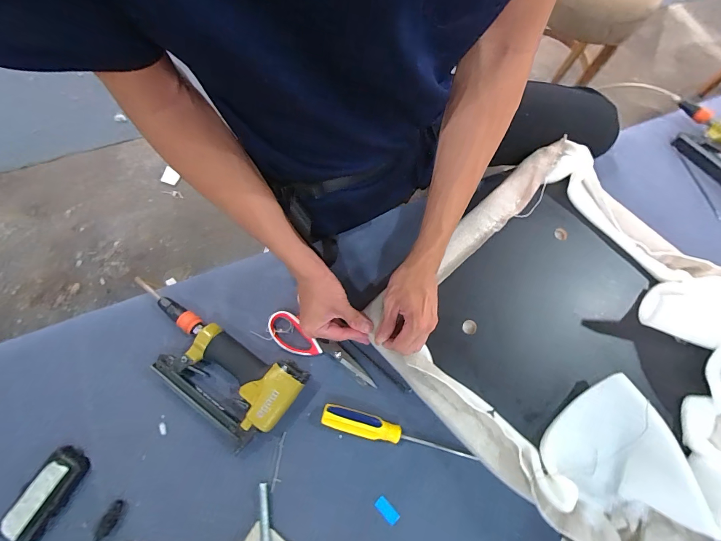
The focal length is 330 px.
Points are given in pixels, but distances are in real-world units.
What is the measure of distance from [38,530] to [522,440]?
628mm

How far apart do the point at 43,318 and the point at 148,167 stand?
733 millimetres

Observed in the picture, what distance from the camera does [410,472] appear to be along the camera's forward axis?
487mm

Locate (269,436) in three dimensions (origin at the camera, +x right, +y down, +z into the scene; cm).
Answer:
(-13.0, 23.7, 47.4)

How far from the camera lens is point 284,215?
40.8 centimetres

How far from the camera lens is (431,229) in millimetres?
417

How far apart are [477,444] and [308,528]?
0.256 meters

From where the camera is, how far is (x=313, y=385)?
0.501 meters

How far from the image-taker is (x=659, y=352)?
471mm

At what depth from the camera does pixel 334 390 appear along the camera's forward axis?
0.500m

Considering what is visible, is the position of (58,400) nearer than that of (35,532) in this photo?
No

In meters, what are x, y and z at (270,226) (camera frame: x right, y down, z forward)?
(-0.109, -0.053, 0.403)

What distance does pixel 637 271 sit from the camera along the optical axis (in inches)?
20.07

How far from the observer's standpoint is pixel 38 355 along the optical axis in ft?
1.658

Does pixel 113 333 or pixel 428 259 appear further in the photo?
pixel 113 333

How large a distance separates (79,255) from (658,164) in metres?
1.901

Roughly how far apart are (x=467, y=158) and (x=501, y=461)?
38.3cm

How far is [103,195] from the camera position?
1.457m

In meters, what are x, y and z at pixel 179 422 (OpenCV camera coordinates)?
(-0.262, 0.220, 0.479)

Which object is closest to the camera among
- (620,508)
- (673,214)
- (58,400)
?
(620,508)

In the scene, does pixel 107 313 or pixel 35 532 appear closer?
pixel 35 532

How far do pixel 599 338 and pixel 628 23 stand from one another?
4.298ft

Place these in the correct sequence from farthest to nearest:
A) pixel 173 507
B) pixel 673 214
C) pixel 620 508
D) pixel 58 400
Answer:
pixel 673 214 → pixel 58 400 → pixel 173 507 → pixel 620 508
